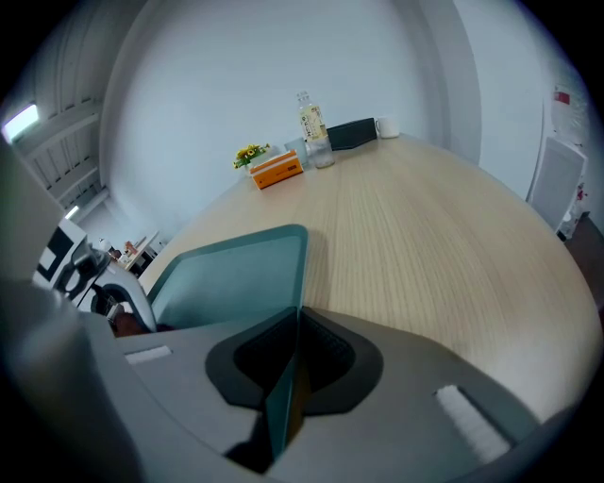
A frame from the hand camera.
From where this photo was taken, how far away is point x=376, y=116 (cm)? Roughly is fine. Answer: Approximately 54 centimeters
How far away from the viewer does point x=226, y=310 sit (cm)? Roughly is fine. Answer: Approximately 14 centimeters
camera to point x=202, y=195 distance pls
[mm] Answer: Approximately 1165 millimeters
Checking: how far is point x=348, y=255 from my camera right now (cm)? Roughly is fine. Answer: Approximately 14 centimeters
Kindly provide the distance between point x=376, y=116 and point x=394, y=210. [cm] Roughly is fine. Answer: Approximately 74 centimeters
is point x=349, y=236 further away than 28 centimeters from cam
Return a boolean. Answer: False
